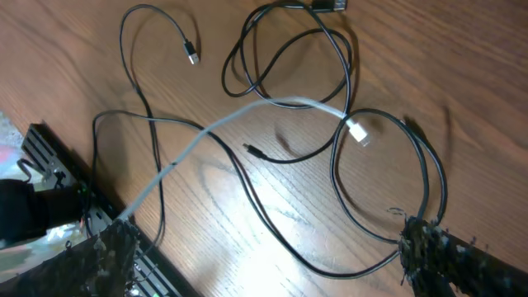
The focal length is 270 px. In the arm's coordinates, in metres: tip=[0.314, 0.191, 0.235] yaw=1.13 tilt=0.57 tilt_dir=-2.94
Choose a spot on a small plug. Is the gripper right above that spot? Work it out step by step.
Small plug: pixel (187, 45)
Going straight down, the gripper lands at: (335, 179)
Gap right in the picture: about -0.200 m
Gap up in the picture: about 0.183 m
Picture right, in the arm's axes = (cos(yaw), sin(yaw)) = (cos(1.13), sin(1.13)) = (0.427, 0.904)
Picture up, in the arm's axes = (-sin(yaw), cos(yaw)) = (-0.904, 0.427)
Move = gap right * picture right + gap up * picture up = -0.200 * (0.427, 0.904) + 0.183 * (-0.904, 0.427) = (-0.251, -0.103) m
Target = tip + move = (0.314, 0.191) + (-0.251, -0.103) = (0.063, 0.088) m
Length of the move = sqrt((-0.251)^2 + (-0.103)^2) = 0.271 m
Lined up (within 0.02 m)? 0.271 >= 0.02, so no
